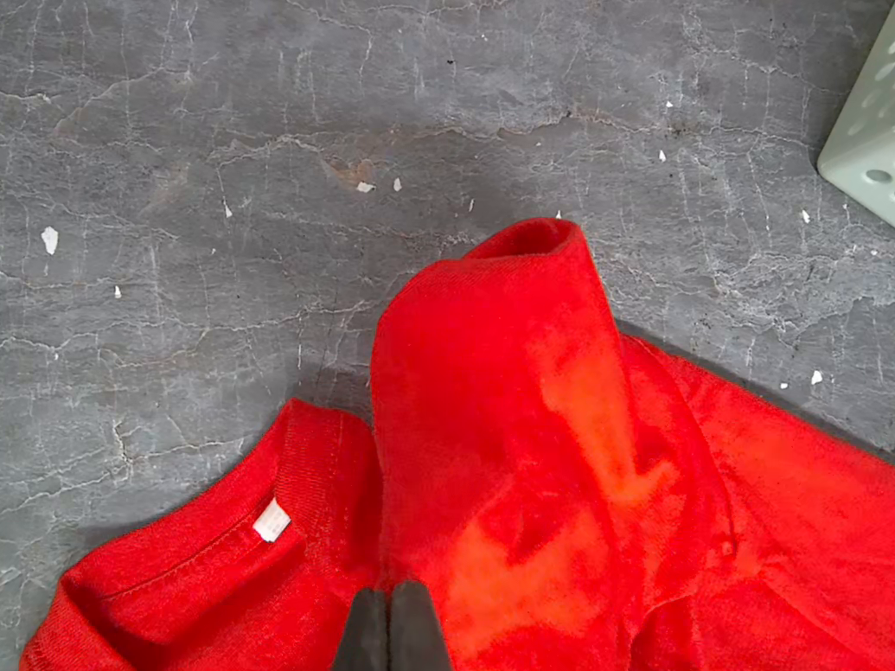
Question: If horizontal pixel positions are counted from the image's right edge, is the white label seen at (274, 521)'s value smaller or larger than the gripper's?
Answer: Larger.

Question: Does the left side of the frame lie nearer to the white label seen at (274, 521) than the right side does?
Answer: Yes.

